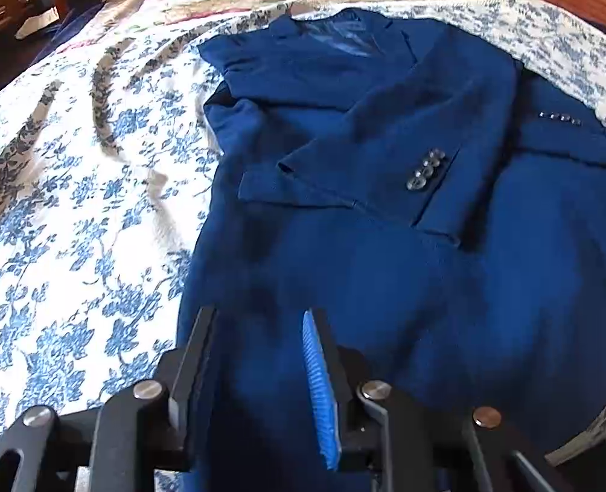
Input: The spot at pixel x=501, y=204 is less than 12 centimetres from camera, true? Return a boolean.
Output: false
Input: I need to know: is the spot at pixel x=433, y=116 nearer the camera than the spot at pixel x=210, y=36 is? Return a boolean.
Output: true
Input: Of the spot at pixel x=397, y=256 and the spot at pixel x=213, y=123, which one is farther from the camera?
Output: the spot at pixel x=213, y=123
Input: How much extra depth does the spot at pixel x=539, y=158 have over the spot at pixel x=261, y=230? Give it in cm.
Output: approximately 6.0 centimetres
